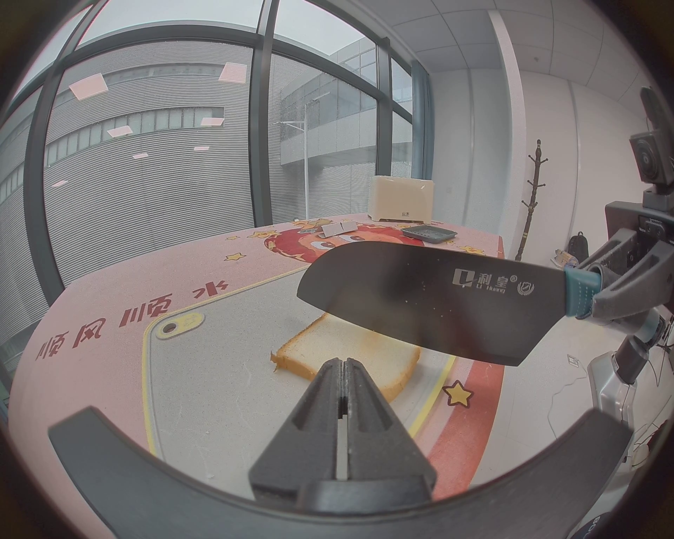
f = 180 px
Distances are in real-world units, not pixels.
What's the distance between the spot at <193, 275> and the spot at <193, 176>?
102.3 centimeters
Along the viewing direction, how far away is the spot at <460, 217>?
230.6 centimeters
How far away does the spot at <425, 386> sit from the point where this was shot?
8.9 centimeters
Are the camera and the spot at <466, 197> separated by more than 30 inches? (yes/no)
Yes
